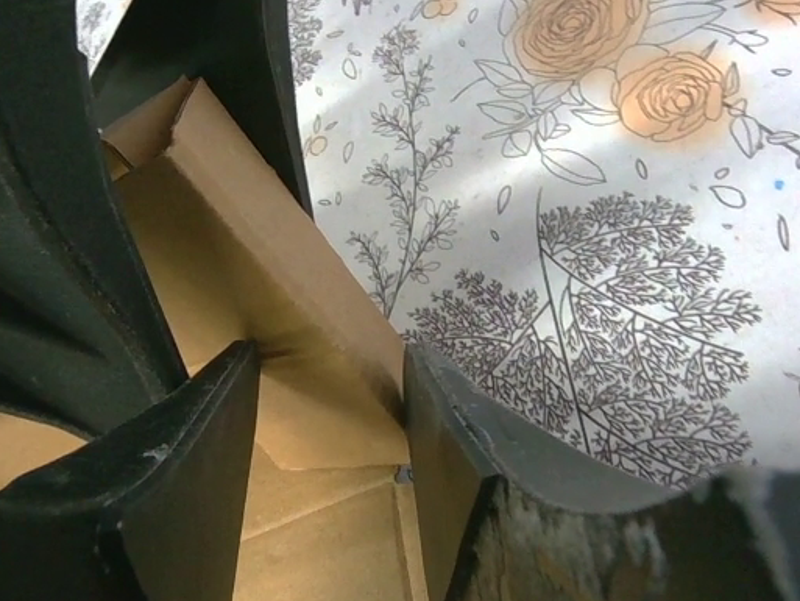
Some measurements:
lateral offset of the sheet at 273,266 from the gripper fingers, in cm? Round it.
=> Maybe 1 centimeter to the left.
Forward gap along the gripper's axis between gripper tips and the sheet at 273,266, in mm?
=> It's 8 millimeters.
